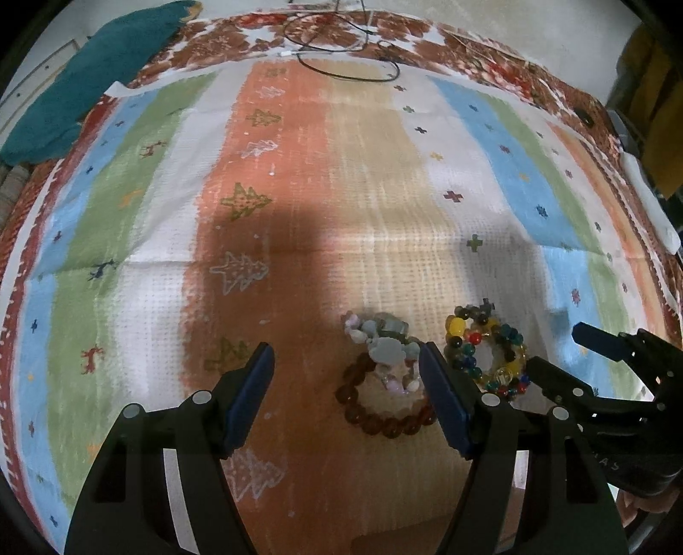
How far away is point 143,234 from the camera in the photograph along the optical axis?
0.18m

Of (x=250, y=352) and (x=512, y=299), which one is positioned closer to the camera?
(x=250, y=352)

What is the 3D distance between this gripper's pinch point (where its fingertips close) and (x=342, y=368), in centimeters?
3.9

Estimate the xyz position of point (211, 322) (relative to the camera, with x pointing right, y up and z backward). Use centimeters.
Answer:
(-9.1, -2.8, -16.0)

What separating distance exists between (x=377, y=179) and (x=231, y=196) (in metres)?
0.14

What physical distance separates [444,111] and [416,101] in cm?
4.6

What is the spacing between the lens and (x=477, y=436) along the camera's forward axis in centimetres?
6.1

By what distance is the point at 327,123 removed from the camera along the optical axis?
0.26 metres

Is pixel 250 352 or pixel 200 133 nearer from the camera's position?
pixel 250 352

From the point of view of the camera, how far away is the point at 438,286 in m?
0.20

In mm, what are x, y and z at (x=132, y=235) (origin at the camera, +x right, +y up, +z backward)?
(-194, 41, -177)

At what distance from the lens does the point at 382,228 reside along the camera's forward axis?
0.687 ft

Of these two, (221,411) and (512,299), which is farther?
(512,299)

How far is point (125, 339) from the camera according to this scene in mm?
142

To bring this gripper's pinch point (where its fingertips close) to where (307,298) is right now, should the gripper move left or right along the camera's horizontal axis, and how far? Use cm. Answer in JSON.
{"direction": "left", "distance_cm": 2.6}

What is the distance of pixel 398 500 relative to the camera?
129 mm

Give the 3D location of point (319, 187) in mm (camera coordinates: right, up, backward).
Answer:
(-23, 83, -221)

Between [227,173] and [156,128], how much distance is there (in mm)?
182

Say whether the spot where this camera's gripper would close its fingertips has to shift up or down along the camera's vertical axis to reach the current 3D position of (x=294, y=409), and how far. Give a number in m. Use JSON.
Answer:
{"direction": "down", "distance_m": 0.044}

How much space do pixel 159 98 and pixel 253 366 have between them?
0.48 meters

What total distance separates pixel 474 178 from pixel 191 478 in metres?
0.33

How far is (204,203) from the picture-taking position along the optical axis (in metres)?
0.20

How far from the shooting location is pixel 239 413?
0.07 metres

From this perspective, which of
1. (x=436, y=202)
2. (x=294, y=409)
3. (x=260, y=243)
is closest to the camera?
(x=294, y=409)

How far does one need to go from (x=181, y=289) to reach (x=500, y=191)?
332 millimetres

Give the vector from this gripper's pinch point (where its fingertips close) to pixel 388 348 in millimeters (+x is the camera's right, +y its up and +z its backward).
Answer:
(26, -6, -24)

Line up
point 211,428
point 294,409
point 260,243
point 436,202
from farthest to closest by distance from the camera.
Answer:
point 436,202 → point 260,243 → point 294,409 → point 211,428
